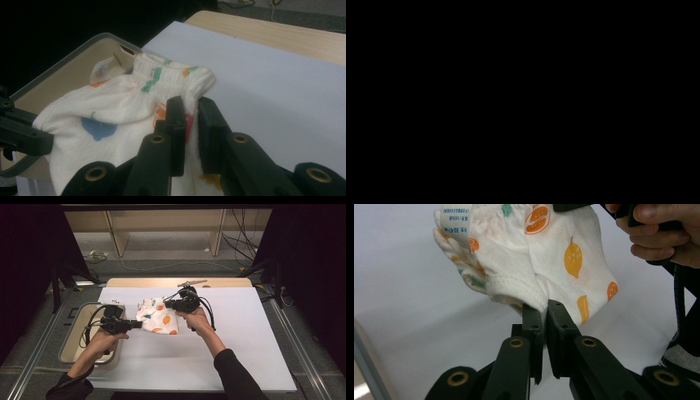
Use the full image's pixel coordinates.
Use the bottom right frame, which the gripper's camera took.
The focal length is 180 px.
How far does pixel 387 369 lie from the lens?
0.187 meters

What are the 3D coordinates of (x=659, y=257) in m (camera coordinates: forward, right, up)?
(0.194, 0.146, 0.049)

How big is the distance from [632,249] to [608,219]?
0.379 meters

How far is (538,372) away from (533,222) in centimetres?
12.0

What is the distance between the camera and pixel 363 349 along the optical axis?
0.121 m

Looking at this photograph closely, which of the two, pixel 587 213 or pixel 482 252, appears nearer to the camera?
pixel 482 252

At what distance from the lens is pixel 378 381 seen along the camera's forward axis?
0.375 ft

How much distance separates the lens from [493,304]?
26.6 cm

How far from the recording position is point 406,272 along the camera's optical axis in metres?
0.243

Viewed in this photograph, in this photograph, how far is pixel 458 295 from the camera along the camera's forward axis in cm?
25.4

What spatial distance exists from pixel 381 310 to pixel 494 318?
13.7cm

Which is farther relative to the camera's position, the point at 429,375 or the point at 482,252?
the point at 429,375

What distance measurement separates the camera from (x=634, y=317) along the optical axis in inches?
14.10

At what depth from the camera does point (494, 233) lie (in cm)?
10.7

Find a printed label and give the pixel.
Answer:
(456,222)

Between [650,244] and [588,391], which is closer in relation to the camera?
[588,391]

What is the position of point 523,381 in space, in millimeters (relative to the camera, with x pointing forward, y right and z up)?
(52, -1, -23)

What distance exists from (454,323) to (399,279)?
9.5cm
